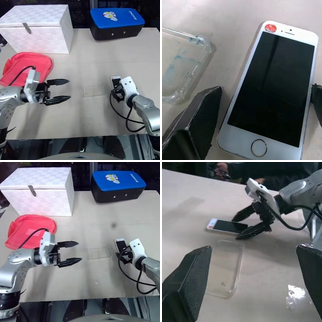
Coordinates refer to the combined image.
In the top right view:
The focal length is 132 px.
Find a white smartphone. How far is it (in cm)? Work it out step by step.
Location: (274, 90)
Edges: (238, 84), (309, 103)
Size in the image = √((309 − 238)² + (103 − 84)²) = 73 px
Physical size ≈ 5.5 cm
Distance = focal length × physical size / size in the image = 132 × 5.5 / 73 = 9.9 cm
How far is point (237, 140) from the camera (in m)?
0.082
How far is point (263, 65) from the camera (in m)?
0.106
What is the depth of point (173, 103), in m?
0.093
